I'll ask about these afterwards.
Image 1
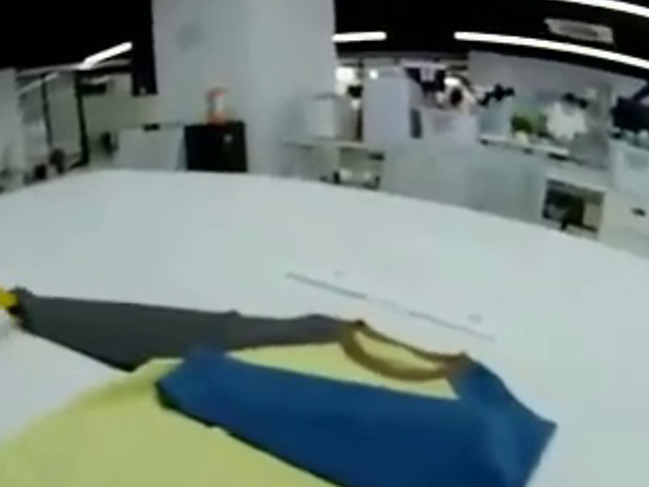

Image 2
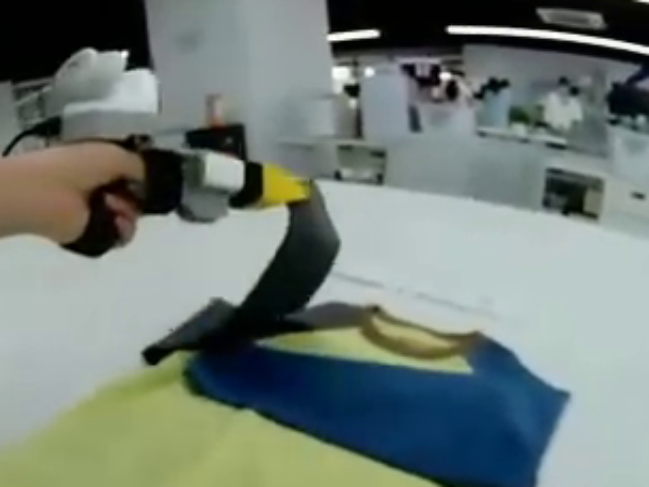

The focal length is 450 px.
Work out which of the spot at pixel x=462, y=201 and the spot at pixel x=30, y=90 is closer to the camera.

the spot at pixel x=462, y=201

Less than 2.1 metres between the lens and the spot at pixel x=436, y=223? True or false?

true

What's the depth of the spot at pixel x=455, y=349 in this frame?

0.42 metres

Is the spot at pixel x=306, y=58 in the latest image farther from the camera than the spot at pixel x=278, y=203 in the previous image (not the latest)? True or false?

true

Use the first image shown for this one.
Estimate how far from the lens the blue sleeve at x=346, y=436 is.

0.31 metres

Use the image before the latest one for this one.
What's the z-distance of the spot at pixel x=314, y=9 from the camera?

3.29 metres

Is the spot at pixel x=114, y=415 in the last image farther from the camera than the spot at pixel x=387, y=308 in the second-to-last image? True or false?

false

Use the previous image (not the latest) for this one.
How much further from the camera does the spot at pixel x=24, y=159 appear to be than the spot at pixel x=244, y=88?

1.96 metres

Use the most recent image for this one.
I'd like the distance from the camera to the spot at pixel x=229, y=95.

3.00 metres

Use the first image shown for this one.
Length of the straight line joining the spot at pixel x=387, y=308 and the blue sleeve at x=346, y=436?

0.24 metres

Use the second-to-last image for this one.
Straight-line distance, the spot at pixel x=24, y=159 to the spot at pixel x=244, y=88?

3.81 metres

